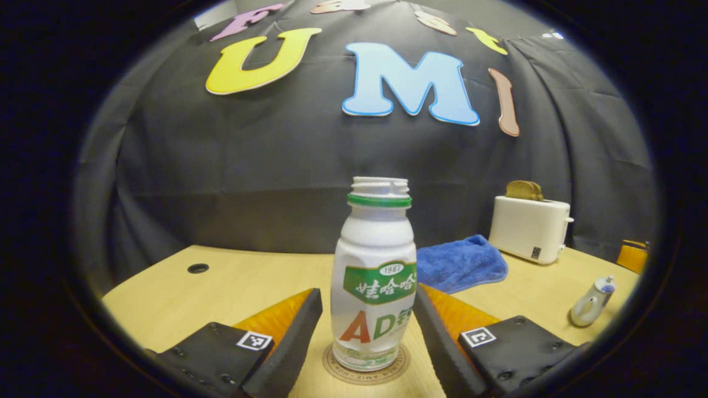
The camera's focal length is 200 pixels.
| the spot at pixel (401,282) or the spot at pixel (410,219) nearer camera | the spot at pixel (401,282) |
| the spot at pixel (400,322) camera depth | 10.4 cm |
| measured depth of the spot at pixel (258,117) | 44.2 cm |
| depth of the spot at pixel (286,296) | 29.5 cm |
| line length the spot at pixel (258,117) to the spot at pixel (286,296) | 48.2 cm |
